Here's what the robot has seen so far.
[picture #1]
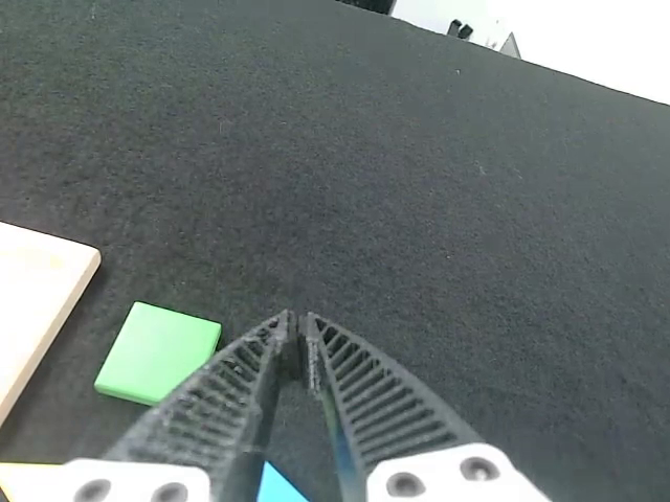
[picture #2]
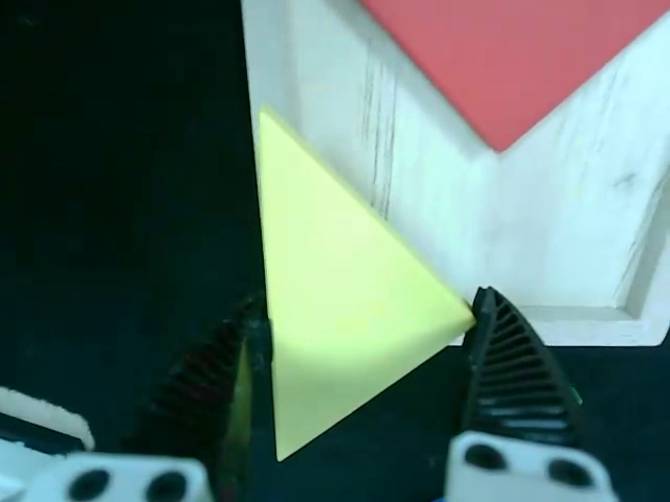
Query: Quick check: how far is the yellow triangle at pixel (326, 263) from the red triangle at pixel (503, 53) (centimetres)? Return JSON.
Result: {"value_cm": 6.4}
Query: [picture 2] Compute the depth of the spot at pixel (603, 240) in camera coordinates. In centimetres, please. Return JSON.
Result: {"value_cm": 14.0}
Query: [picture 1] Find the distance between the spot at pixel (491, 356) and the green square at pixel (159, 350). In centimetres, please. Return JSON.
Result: {"value_cm": 14.5}
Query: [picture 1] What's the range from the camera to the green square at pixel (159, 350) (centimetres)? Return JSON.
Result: {"value_cm": 18.0}
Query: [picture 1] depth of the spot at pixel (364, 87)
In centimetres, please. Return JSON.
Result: {"value_cm": 32.7}
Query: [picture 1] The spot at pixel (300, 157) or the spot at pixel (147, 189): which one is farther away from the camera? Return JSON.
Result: {"value": "spot at pixel (300, 157)"}
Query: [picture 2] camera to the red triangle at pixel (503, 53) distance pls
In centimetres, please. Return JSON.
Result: {"value_cm": 11.1}
